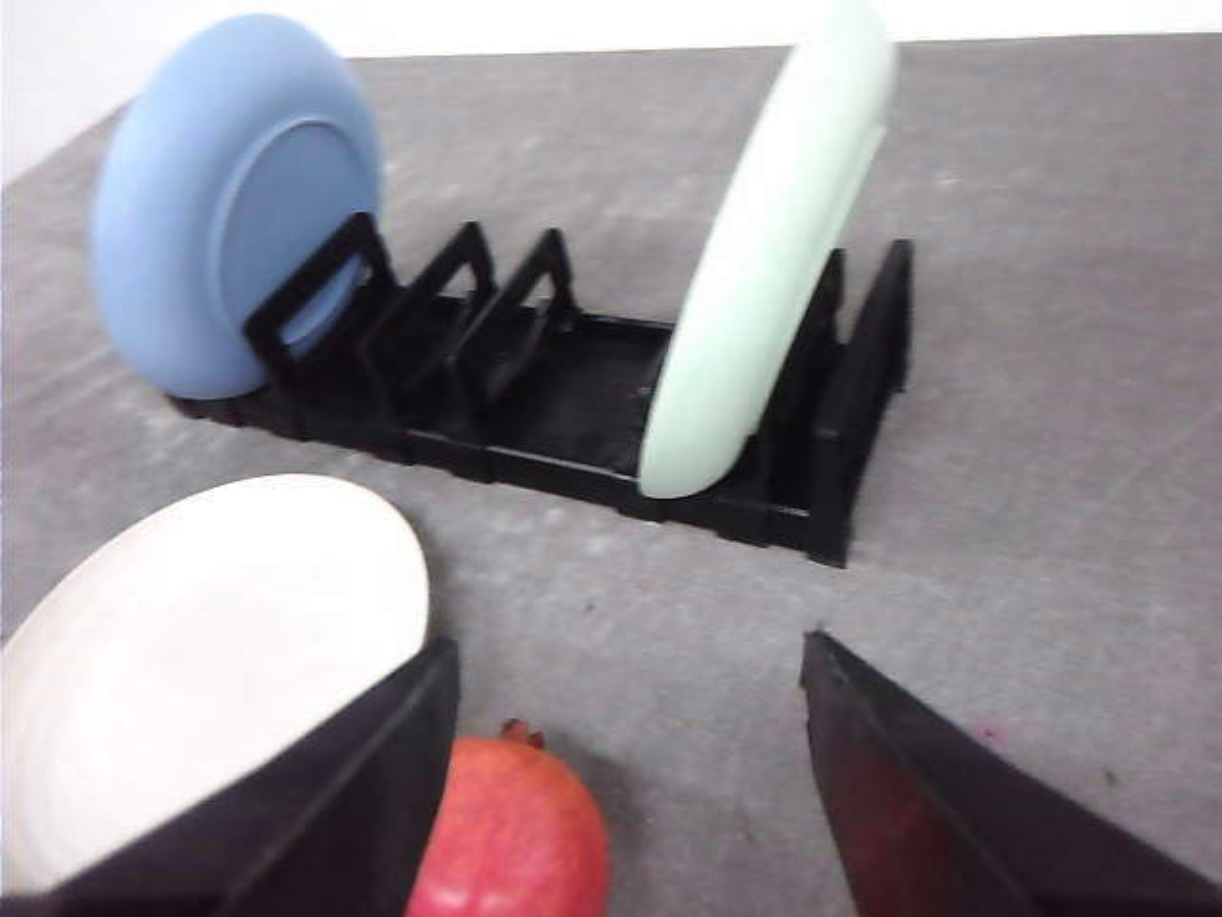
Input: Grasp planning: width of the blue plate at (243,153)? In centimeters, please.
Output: 10.8 cm.
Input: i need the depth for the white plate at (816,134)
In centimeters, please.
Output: 24.1 cm.
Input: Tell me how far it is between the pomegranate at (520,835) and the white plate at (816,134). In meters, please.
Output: 0.210 m.
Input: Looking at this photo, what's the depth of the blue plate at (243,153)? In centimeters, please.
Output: 38.5 cm.
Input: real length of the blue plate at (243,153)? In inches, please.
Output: 6.9 in.
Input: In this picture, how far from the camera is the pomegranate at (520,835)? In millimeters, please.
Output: 239 mm.
